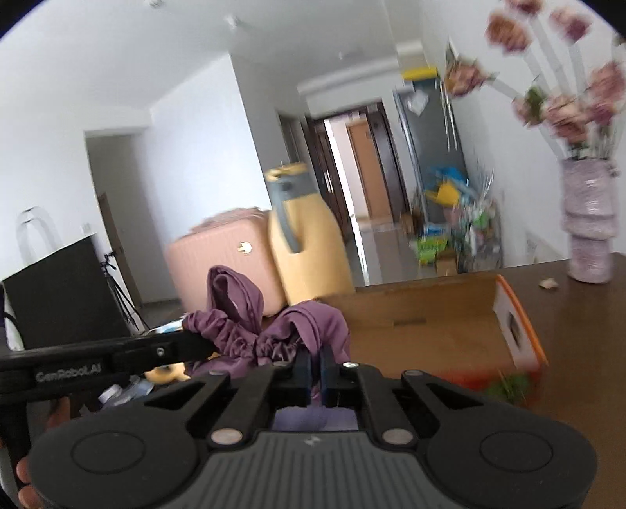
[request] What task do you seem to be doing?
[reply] I seem to be handling a piece of purple fabric with my gripper, next to an open box.
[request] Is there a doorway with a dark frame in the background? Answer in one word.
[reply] Yes
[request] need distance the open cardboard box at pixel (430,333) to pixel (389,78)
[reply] Approximately 4.56 metres.
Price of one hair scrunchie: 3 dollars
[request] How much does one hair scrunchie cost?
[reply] 3 dollars
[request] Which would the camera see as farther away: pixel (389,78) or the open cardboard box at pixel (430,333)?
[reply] Pixel (389,78).
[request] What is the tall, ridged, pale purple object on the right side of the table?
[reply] It is a vase holding pink flowers.
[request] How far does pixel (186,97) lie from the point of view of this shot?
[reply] Approximately 2.57 metres.
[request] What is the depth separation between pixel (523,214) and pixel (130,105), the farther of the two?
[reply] Approximately 1.27 metres.
